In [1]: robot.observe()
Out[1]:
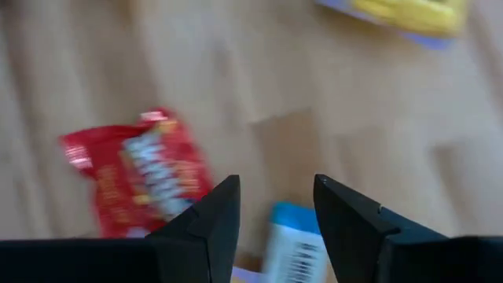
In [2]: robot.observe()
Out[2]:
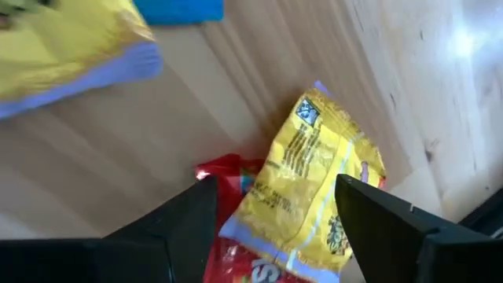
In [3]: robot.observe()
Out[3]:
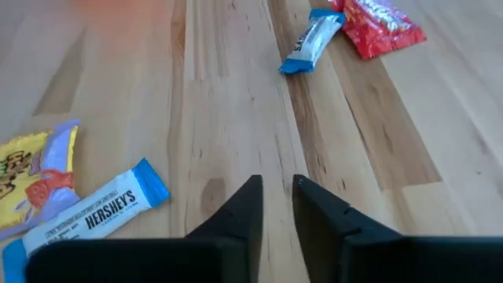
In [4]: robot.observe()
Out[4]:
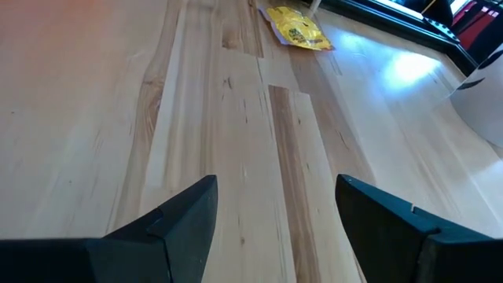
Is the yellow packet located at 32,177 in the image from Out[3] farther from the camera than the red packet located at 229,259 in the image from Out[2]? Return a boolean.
True
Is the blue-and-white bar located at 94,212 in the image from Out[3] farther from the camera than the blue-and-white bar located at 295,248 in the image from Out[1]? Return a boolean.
True
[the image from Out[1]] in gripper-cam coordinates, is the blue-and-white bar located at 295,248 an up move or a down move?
down
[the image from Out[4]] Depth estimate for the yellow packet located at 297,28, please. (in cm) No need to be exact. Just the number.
30
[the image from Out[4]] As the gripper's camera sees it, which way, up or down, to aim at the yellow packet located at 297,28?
up
